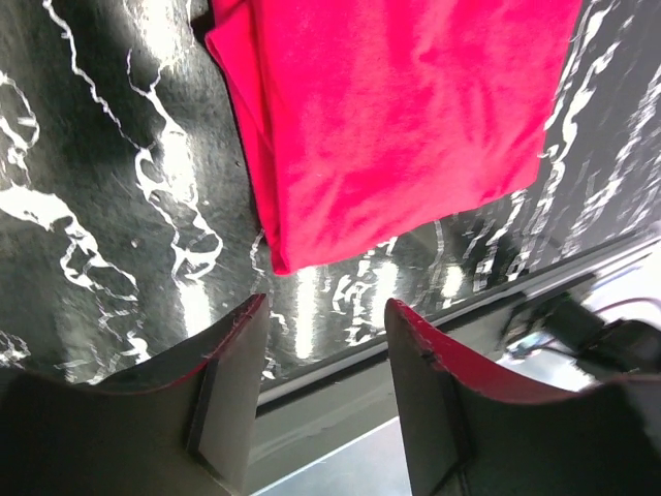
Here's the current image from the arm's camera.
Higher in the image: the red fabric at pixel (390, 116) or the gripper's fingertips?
The red fabric at pixel (390, 116)
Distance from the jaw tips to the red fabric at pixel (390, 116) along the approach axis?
10.1cm
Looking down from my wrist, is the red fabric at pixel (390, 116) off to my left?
No
